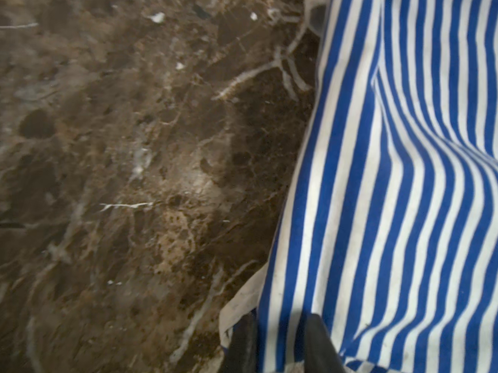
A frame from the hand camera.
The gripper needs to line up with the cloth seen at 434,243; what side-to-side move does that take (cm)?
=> Right by 7 cm
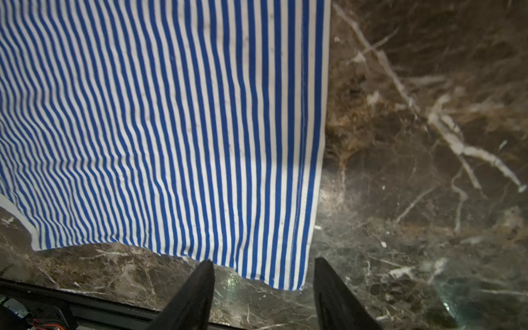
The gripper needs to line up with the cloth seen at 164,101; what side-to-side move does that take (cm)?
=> Left by 8 cm
